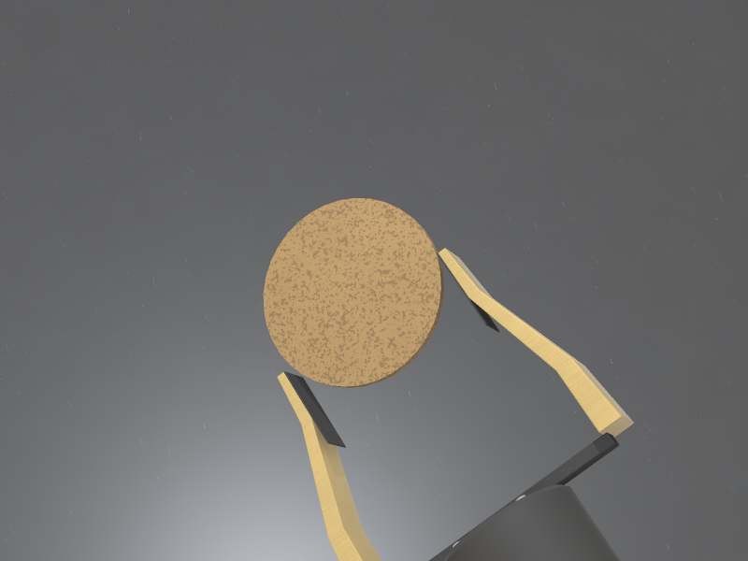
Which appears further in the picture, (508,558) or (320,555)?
(320,555)

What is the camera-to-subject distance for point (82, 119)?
1.789m

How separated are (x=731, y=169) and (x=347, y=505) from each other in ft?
3.757

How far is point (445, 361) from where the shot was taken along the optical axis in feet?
5.148

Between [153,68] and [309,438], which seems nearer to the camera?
[309,438]

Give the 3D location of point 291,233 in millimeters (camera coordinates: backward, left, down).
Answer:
(-709, 40, -23)

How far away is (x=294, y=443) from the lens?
59.72 inches

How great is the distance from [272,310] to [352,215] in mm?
60

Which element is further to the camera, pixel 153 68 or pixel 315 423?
pixel 153 68

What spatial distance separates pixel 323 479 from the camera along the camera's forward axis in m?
0.667

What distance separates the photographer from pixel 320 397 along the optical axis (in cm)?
154.8

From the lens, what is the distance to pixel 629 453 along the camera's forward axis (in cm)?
149.7

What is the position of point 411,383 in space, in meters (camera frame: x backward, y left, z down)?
(-1.554, -0.040, 0.110)

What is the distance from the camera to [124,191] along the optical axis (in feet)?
5.646

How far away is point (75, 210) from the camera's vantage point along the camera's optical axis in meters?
1.706

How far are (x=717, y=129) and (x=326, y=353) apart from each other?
1161mm

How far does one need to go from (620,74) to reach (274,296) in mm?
1182
